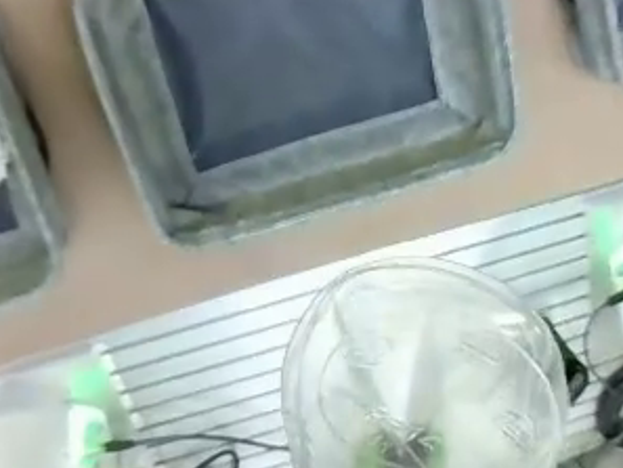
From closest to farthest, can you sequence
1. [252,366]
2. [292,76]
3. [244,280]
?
[292,76]
[244,280]
[252,366]

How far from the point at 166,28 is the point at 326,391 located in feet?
1.558

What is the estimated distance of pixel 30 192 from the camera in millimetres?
507

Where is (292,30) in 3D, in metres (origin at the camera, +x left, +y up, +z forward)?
(0.015, 0.156, 0.570)

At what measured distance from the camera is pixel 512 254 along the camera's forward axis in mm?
862

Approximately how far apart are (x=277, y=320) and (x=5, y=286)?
0.354 meters

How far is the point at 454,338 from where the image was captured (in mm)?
126

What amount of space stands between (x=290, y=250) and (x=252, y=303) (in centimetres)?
19.4

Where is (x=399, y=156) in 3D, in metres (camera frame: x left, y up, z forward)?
(-0.071, 0.063, 0.612)

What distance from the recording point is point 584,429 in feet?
3.359

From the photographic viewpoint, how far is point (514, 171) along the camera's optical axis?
66.2 cm

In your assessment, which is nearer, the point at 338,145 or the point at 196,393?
the point at 338,145

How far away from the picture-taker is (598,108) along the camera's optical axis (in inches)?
25.41

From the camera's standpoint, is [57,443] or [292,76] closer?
[292,76]

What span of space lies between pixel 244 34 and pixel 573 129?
303mm

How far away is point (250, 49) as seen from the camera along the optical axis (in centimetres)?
57.0

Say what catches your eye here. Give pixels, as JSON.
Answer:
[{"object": "clear crushed plastic cup", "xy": [424, 420]}]

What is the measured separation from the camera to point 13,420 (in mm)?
792
